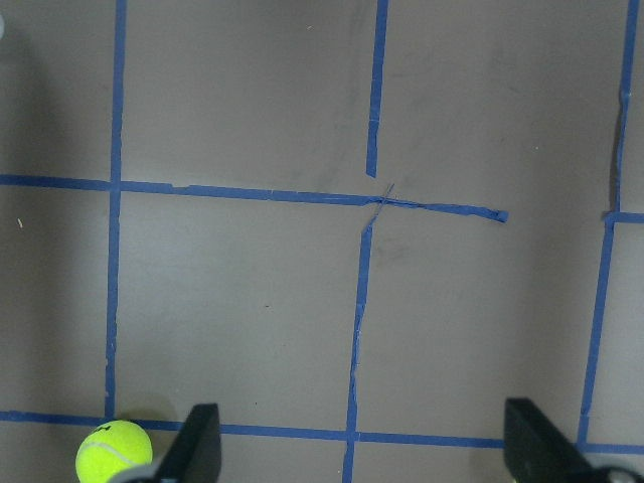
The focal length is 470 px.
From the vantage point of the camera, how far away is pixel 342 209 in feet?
1.484

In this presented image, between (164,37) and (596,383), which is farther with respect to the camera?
(596,383)

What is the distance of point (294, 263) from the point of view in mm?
457

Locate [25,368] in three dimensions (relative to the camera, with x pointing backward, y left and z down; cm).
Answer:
(-46.5, 29.7, 12.6)

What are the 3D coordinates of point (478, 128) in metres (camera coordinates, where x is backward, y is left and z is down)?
(-0.446, -0.148, -0.110)

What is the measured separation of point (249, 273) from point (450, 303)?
0.659ft

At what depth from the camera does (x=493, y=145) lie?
0.448m

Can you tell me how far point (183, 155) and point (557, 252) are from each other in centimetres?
37.6

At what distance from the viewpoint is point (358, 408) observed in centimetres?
47.4

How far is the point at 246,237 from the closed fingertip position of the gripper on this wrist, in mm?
313

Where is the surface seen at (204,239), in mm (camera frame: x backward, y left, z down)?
(-454, 115, -3)

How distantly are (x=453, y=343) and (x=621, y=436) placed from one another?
20.5 centimetres

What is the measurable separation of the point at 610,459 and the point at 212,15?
59.4 centimetres

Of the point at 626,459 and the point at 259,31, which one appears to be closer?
the point at 259,31

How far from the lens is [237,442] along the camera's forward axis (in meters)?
0.476

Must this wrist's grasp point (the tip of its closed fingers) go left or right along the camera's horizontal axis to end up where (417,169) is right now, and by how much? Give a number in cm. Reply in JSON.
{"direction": "right", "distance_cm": 7.8}

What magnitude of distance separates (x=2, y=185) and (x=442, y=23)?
44.4 cm

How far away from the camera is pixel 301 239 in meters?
0.455

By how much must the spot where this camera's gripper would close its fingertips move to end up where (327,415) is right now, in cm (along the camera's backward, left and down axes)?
(-31.4, 0.8, 11.7)

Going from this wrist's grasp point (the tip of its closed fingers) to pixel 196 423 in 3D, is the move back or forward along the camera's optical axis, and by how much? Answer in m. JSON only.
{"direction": "back", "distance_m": 0.029}

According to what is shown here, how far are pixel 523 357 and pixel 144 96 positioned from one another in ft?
1.476

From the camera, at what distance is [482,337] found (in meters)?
0.468

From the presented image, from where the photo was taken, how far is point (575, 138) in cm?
44.8

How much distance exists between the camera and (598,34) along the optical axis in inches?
17.25
